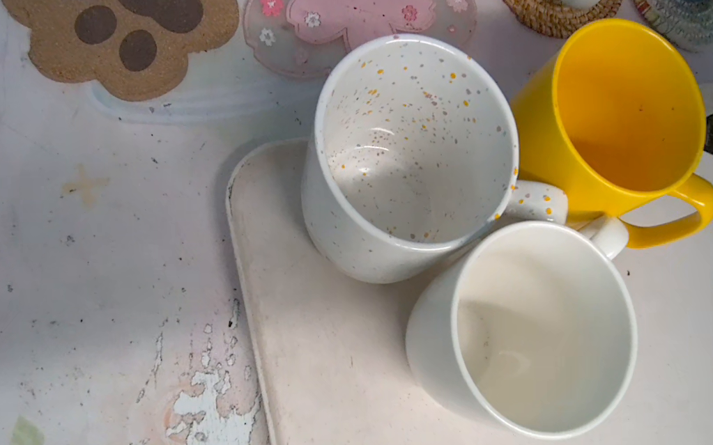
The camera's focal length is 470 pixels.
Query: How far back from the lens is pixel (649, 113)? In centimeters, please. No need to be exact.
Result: Approximately 25 centimeters.
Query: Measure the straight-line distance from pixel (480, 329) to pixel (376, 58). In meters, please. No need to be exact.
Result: Approximately 0.16 meters.
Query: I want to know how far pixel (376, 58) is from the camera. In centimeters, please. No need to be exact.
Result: Approximately 21 centimeters.
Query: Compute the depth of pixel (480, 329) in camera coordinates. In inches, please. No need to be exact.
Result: Approximately 11 inches.
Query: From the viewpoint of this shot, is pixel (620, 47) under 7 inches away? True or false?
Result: False.
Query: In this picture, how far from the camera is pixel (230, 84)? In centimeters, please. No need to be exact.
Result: Approximately 29 centimeters.
